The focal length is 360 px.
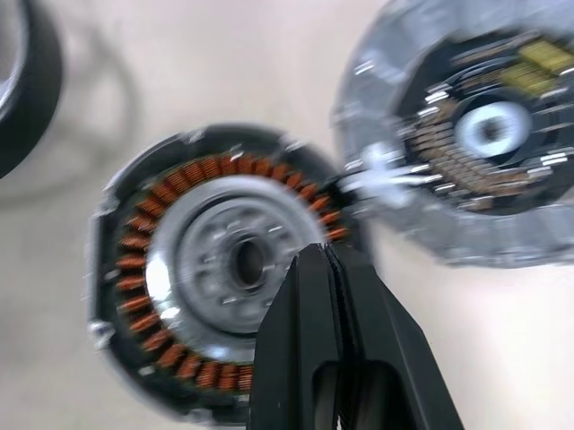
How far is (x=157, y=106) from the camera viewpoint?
0.446 feet

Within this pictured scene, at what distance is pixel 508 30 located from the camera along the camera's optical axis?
3.40 inches

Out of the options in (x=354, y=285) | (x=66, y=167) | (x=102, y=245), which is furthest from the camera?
(x=66, y=167)

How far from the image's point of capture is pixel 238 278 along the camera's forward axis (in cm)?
10.8

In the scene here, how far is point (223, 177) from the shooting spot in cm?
11.4

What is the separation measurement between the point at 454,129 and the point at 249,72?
0.089m

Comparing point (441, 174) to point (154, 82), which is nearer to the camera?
point (441, 174)

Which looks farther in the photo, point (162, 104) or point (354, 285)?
point (162, 104)

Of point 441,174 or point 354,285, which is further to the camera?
point 441,174

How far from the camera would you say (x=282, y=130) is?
0.151 meters

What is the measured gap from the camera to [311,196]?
0.410 feet

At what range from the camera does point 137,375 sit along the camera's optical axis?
0.091m

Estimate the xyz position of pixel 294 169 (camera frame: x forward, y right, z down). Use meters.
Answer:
(0.127, 0.004, -0.016)

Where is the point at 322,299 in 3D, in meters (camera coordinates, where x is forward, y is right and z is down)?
(0.066, 0.007, 0.016)

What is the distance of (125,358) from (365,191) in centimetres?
8.6

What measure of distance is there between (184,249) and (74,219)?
0.138 ft

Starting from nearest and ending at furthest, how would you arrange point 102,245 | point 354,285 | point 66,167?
point 354,285, point 102,245, point 66,167

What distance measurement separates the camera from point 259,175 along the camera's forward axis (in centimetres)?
11.9

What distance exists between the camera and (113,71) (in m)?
0.133

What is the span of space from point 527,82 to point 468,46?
18 mm

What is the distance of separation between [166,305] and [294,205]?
2.01 inches

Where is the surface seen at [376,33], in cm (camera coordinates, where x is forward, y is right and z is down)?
(9.8, 2.6, -5.0)
